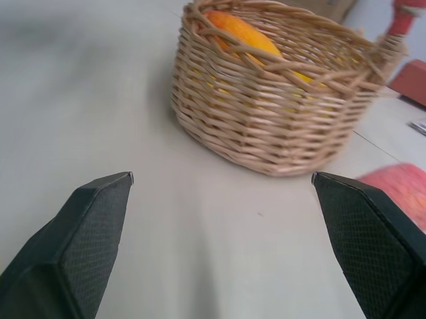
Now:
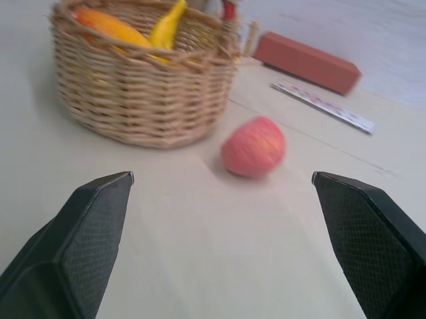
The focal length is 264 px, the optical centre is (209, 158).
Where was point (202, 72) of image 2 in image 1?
[344, 96]
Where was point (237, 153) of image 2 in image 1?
hidden
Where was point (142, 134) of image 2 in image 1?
[253, 156]
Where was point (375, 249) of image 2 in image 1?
on the gripper
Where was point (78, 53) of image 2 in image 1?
[206, 58]
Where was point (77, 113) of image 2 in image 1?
[188, 121]
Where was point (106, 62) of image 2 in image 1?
[234, 71]
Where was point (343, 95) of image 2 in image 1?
out of view
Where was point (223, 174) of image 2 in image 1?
hidden
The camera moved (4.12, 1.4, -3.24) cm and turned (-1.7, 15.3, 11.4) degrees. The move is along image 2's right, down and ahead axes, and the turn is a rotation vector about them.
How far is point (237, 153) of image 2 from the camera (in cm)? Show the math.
Match in image 1: hidden, so can't triangulate
Estimated depth ≈ 26.2 cm
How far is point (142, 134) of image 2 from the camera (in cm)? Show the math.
Match in image 1: (253, 156)
Lens distortion: small
With the camera's turn undone = (253, 156) rotated by (1.7, -15.3, -11.4) degrees = (180, 147)
Shift in x = 180 − 142 = 38 px
Pixels from centre = 180 − 209 = -29 px
Depth = (focal length × move right − pixels from centre × move ahead) ÷ shift = (264 × 4.12 − (-29) × (-3.24)) ÷ 38 = (1087.68 − 93.96) ÷ 38 = 993.72 ÷ 38 = 26.2 cm
